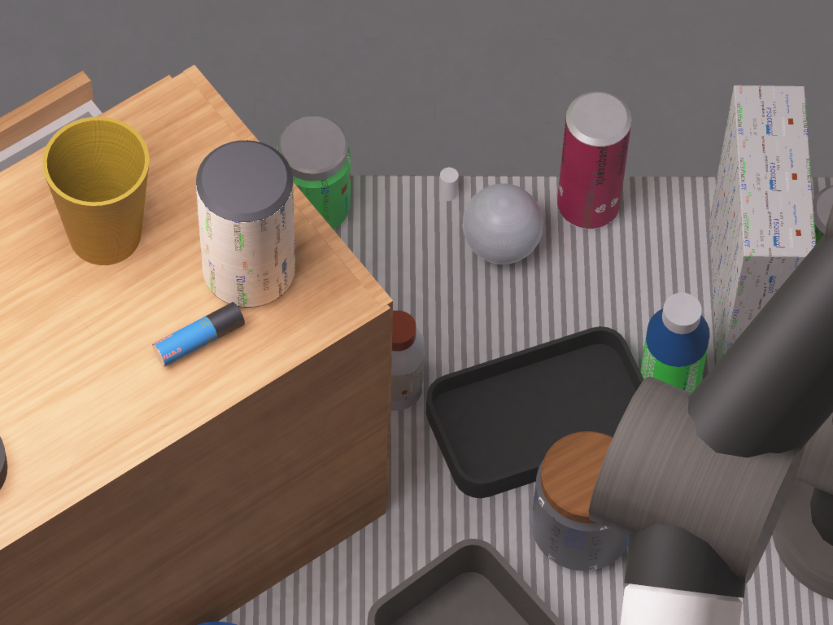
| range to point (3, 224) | 2.29 m |
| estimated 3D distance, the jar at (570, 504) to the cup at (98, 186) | 0.45 m |
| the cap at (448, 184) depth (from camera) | 2.66 m |
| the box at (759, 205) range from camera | 2.45 m |
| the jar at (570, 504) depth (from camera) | 2.43 m |
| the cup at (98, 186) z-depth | 2.27 m |
